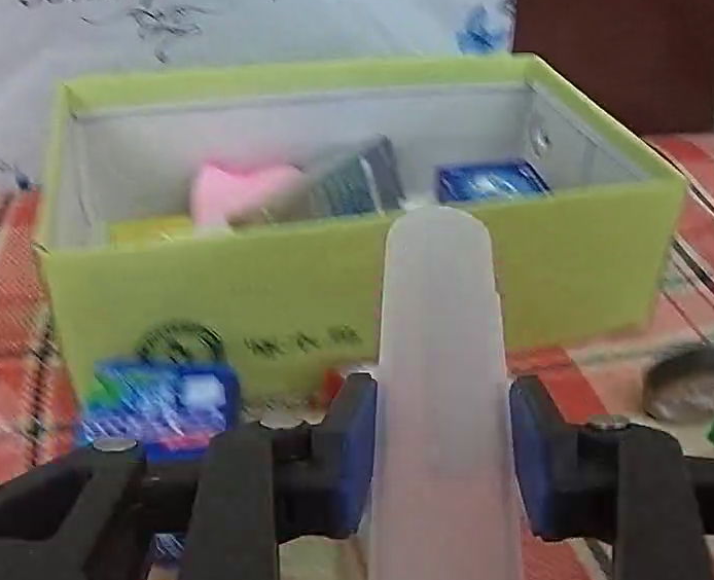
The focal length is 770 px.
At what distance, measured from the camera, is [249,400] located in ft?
1.04

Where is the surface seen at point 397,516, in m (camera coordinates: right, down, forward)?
(0.006, 0.038, 0.125)

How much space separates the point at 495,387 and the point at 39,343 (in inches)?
10.50

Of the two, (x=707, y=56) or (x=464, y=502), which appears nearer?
(x=464, y=502)

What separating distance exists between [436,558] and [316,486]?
31 mm

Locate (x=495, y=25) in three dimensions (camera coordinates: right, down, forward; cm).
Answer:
(9.3, -18.1, 49.6)

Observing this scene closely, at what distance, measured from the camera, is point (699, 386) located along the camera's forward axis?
305mm

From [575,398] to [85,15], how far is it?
0.35m

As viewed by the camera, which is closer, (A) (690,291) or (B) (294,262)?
(B) (294,262)

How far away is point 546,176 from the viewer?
17.16 inches

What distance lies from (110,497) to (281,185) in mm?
327

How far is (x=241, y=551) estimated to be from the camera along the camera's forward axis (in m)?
0.07

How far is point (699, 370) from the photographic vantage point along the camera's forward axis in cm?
30.4

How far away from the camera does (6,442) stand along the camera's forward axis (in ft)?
0.96

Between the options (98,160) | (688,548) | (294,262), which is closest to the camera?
(688,548)

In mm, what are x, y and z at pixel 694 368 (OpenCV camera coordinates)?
(144, 37, 306)

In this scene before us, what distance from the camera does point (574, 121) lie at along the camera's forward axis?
400mm

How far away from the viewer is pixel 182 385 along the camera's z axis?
0.839 ft

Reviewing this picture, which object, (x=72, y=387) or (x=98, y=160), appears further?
(x=98, y=160)

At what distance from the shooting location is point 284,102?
406 millimetres

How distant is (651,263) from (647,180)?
4.0cm

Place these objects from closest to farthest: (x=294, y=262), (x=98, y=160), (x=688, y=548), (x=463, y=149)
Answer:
(x=688, y=548), (x=294, y=262), (x=98, y=160), (x=463, y=149)

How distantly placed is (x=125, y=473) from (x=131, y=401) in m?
0.16
